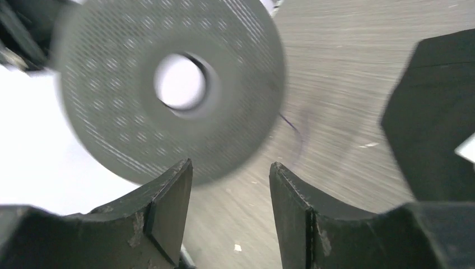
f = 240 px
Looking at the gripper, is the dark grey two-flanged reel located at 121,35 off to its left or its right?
Easy: left.

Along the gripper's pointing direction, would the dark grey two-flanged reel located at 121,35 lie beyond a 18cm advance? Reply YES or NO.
NO

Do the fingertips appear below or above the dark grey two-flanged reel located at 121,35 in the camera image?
In the camera image, the fingertips are below the dark grey two-flanged reel located at 121,35.

